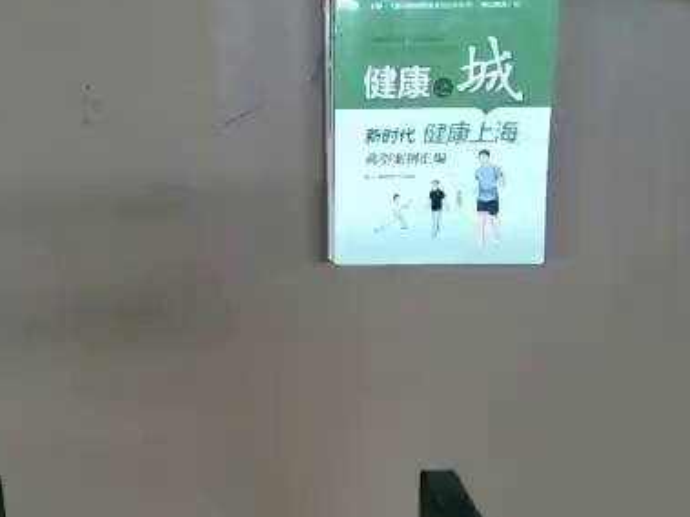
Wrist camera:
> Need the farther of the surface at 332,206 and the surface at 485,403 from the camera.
the surface at 485,403
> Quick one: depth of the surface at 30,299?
61.1 centimeters
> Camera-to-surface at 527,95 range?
57.4 centimeters
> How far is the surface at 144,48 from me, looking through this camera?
57.1 centimeters
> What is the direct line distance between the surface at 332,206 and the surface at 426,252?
8.7 centimeters
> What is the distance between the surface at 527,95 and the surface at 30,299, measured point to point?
46.1 centimeters
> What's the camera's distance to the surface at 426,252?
59.6 centimeters
